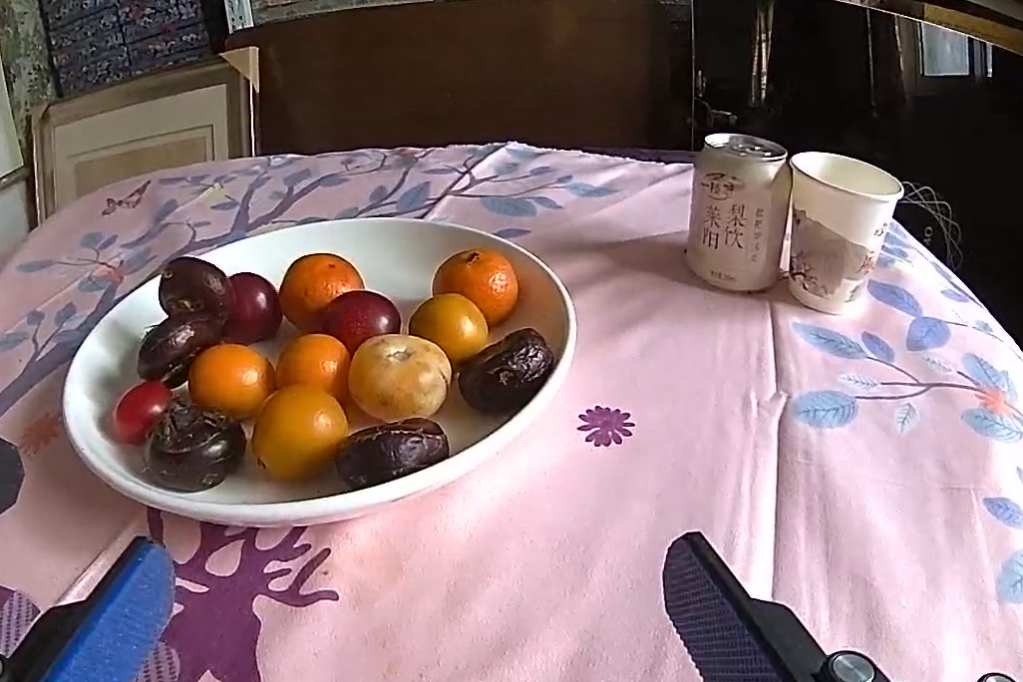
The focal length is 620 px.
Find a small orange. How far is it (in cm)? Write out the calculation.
Position in the image: (480, 271)
Endpoints: (445, 261), (517, 302)
Size in pixels = √((517 - 445)² + (302 - 261)²) = 83 px
True size ≈ 4.3 cm
Depth = focal length · true size / size in pixels = 620 · 4.3 / 83 = 32.1 cm
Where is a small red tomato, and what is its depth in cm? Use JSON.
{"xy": [137, 411], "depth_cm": 25.5}
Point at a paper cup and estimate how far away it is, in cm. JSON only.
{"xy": [846, 199], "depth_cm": 26.6}
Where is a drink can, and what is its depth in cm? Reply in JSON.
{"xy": [741, 172], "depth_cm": 30.8}
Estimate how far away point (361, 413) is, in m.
0.28
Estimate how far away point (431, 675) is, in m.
0.18
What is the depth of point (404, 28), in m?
1.06
